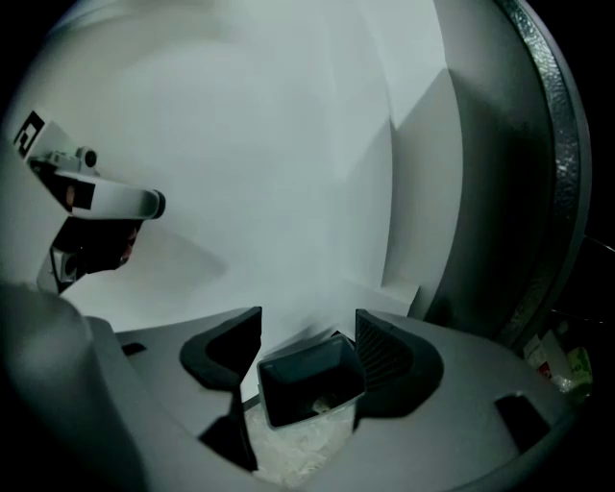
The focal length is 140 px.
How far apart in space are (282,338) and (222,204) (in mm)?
399

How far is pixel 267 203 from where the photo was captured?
0.29 metres

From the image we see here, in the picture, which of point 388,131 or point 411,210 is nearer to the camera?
point 388,131

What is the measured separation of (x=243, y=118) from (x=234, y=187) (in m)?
0.14

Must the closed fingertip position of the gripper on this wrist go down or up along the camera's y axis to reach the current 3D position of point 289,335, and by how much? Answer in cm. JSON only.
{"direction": "down", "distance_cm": 24.1}

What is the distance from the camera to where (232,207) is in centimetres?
24.4

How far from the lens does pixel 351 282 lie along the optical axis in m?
0.49

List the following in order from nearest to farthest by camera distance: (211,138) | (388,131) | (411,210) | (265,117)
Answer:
1. (211,138)
2. (265,117)
3. (388,131)
4. (411,210)

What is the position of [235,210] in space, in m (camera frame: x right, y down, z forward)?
(-0.132, -0.056, 0.250)

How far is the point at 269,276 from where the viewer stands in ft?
1.07

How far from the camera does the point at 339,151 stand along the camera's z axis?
1.273 ft

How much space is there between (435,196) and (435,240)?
121mm

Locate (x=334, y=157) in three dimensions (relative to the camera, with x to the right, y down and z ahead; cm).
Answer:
(8.0, -24.4, 38.4)

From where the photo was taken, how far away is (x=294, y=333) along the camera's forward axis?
41.5 centimetres

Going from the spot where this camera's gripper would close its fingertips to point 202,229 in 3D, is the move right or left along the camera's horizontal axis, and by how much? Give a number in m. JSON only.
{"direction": "left", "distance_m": 0.172}

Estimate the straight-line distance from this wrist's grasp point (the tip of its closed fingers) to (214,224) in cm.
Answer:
21.5

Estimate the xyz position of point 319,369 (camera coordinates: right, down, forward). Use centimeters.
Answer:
(4.1, 42.5, 38.8)

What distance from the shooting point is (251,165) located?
24.8 centimetres

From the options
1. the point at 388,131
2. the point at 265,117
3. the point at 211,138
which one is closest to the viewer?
the point at 211,138

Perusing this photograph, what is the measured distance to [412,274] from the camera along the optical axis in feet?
1.31

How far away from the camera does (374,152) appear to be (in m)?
0.32

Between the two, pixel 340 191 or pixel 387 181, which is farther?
pixel 340 191

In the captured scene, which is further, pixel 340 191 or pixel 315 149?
pixel 340 191

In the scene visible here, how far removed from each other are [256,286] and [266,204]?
0.595 ft

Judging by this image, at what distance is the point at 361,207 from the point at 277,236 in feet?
0.83

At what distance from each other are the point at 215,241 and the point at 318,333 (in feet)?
1.59

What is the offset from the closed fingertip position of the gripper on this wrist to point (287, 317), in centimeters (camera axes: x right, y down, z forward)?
(-4.8, 16.5, 27.9)
